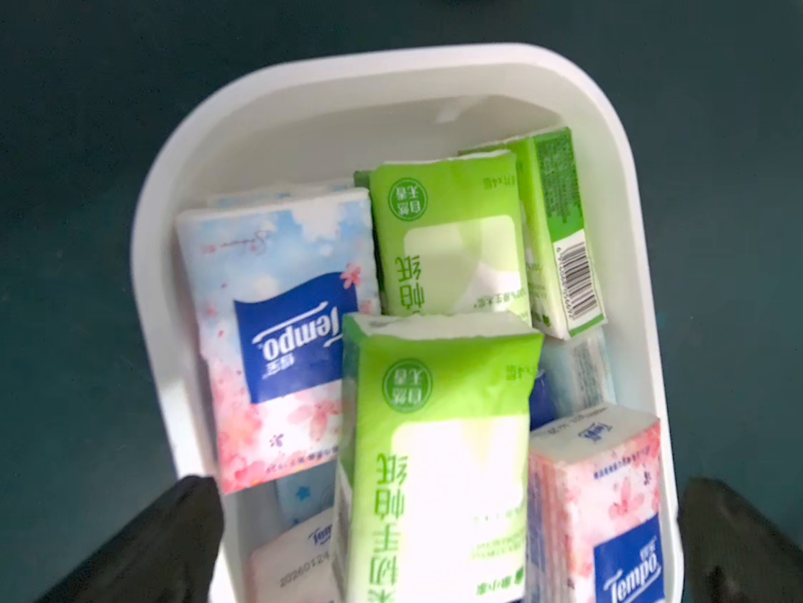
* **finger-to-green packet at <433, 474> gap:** 2.7 cm.
